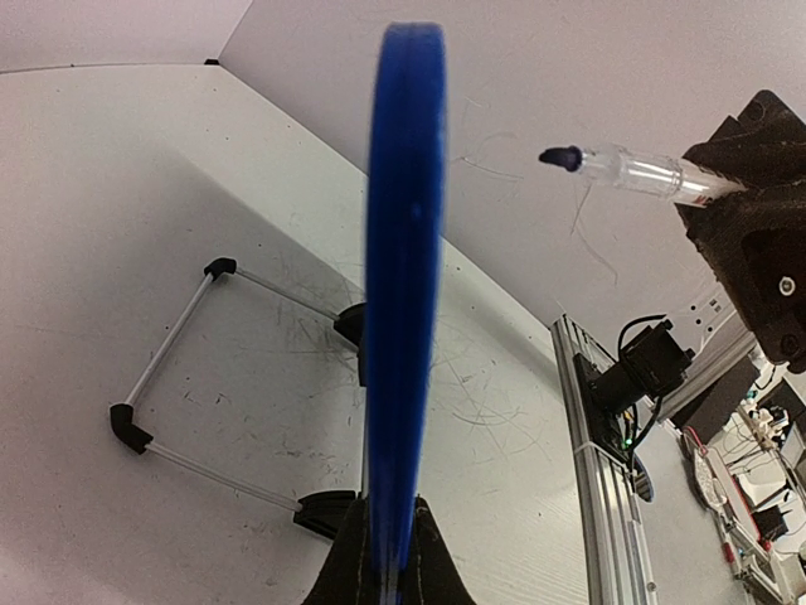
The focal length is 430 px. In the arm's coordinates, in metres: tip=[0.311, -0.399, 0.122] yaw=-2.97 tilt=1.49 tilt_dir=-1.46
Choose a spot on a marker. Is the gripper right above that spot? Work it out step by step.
Marker: pixel (678, 182)
Where the gripper would land: (237, 603)
Gap right in the picture ≈ -0.002 m
Gap up in the picture ≈ 0.013 m
Picture right, in the arm's axes = (cos(yaw), sin(yaw)) = (cos(-2.97), sin(-2.97)) = (-0.985, -0.171)
Picture up, in the arm's axes = (-sin(yaw), cos(yaw)) = (0.171, -0.985)
Move = gap right × picture right + gap up × picture up = -0.002 × (-0.985, -0.171) + 0.013 × (0.171, -0.985) = (0.004, -0.012) m
Target = tip + move = (0.311, -0.399) + (0.004, -0.012) = (0.315, -0.411) m
Distance to move = √(0.004² + (-0.012)²) = 0.013 m
Lined up (within 0.02 m)? 0.013 < 0.02, so yes
